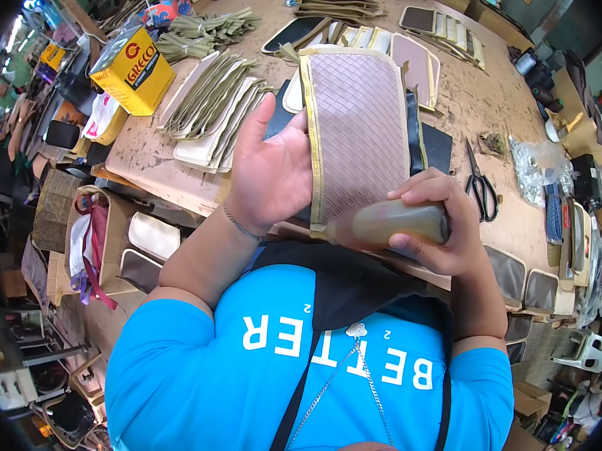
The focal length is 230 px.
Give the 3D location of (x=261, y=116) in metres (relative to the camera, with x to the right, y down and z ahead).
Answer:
(-0.036, -0.097, 0.188)

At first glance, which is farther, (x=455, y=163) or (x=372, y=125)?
(x=455, y=163)

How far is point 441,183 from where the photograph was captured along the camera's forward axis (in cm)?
16.2

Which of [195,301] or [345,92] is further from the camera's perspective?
[195,301]

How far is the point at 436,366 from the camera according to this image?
19.1cm

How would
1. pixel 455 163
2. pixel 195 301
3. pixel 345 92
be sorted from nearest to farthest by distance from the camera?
pixel 345 92
pixel 195 301
pixel 455 163

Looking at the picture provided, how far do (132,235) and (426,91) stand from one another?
96.3 cm

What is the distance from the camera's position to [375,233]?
8.15 inches

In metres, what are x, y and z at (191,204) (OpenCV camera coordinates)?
(-0.240, -0.046, 0.468)

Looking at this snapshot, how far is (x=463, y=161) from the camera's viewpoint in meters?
0.429

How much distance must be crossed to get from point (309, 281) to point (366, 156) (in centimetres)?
15.6

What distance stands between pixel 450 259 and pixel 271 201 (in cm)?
18.7

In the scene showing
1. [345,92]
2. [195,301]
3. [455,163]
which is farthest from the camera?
[455,163]

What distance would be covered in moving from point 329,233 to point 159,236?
24.00 inches

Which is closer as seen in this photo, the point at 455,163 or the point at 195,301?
the point at 195,301

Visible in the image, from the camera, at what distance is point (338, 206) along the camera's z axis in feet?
0.838

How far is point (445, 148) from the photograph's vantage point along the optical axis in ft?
1.361

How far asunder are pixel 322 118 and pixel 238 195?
0.121 metres

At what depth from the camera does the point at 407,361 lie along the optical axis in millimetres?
197

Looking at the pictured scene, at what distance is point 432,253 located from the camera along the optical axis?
183 millimetres

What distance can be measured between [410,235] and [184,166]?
0.466 m

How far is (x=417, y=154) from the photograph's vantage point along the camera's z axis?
40.6 cm

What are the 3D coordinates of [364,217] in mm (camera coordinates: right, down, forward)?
(60, -8, 211)
